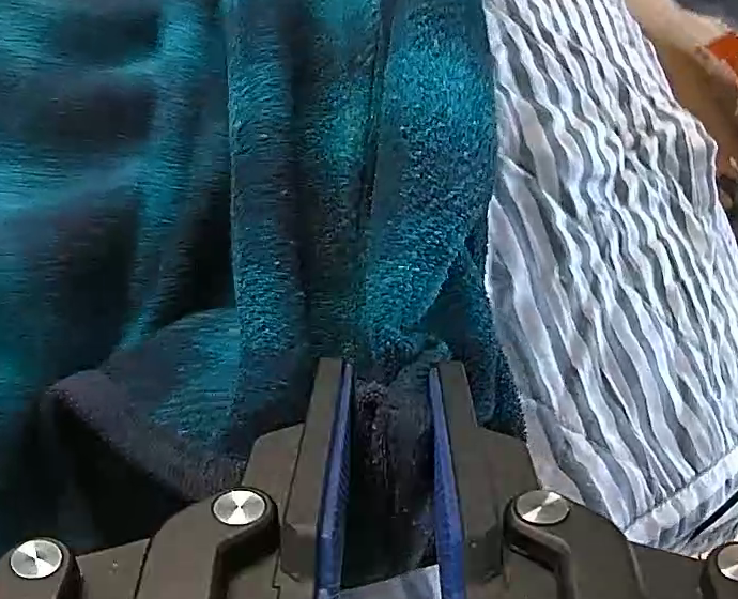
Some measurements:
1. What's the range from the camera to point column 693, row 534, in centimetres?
28.8
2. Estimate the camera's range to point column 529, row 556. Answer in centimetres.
7.6
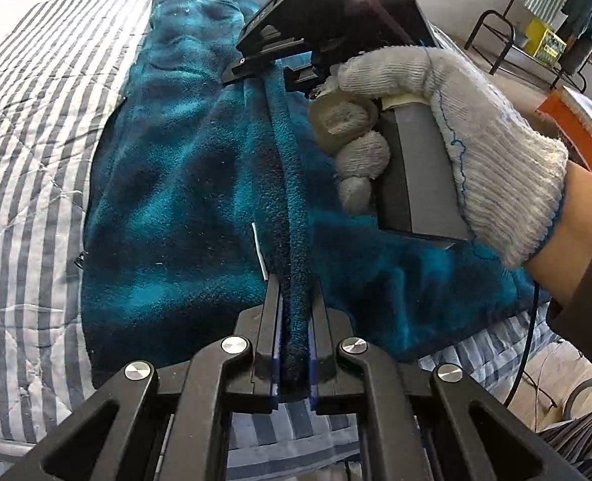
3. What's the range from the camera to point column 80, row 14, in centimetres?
32.0
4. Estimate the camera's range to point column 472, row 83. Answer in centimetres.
10.5
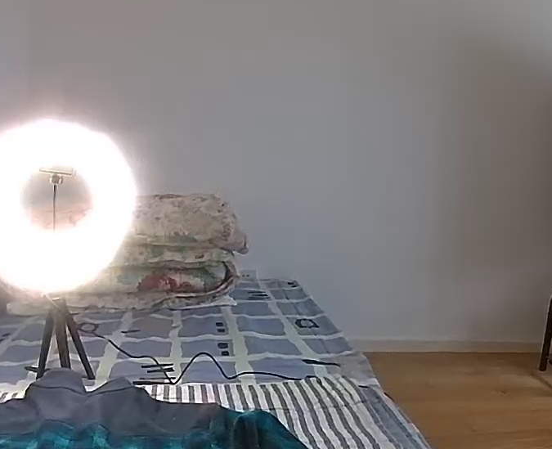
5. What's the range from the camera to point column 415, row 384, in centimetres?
173.1
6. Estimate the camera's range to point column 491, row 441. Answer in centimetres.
130.5
